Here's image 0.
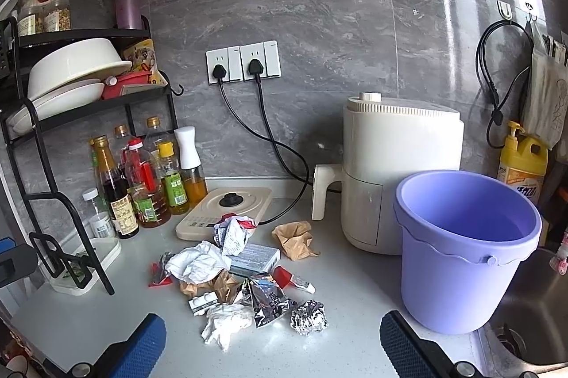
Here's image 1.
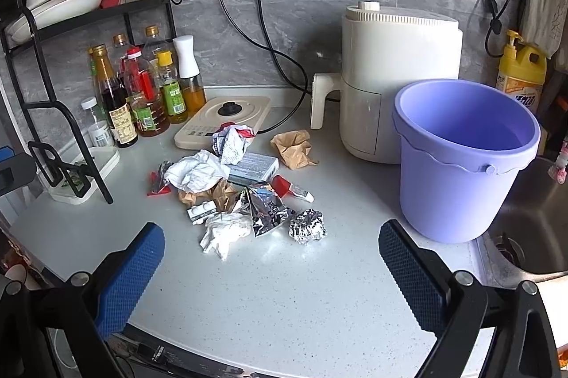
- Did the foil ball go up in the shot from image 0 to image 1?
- yes
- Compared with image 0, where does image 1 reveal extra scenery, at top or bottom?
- bottom
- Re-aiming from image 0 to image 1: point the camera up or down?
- down
